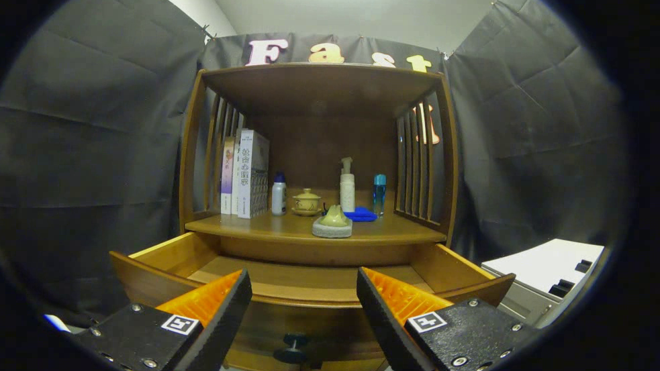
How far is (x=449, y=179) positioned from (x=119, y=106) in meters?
1.17

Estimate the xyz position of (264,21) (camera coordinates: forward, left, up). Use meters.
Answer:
(1.700, 0.648, 2.125)

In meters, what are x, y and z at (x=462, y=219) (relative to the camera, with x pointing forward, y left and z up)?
(1.138, -0.811, -0.238)

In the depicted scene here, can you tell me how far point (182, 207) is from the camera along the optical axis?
1.193 feet

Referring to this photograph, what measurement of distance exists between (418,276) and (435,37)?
251.9 cm

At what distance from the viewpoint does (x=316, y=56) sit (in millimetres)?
1209

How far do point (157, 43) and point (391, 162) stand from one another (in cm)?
136.3

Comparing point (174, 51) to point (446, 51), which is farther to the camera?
point (446, 51)

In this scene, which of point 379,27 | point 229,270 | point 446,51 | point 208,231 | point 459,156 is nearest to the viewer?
point 208,231

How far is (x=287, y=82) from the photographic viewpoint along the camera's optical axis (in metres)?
0.46

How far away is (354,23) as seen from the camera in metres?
1.71

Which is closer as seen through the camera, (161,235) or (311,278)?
(311,278)

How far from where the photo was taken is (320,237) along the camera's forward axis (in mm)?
388

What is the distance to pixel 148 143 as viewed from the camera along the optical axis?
73.1 centimetres

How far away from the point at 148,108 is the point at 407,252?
48.01 inches

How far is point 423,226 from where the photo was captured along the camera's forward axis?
483 mm

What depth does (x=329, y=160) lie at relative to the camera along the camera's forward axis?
0.72 m
